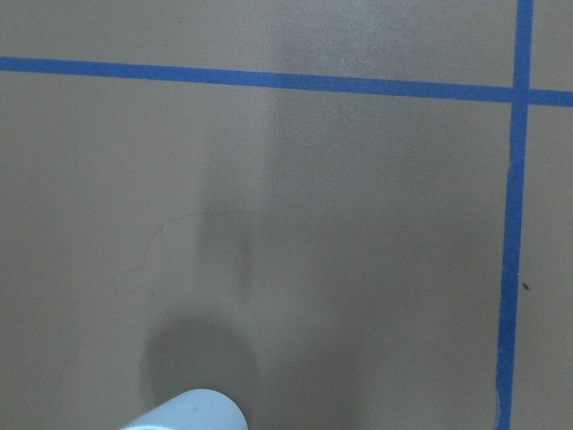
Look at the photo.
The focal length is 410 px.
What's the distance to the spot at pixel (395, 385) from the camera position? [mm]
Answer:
254
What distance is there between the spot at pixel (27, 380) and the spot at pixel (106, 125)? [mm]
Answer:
177
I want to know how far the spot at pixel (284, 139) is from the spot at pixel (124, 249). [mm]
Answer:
129
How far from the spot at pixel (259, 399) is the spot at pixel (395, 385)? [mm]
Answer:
85
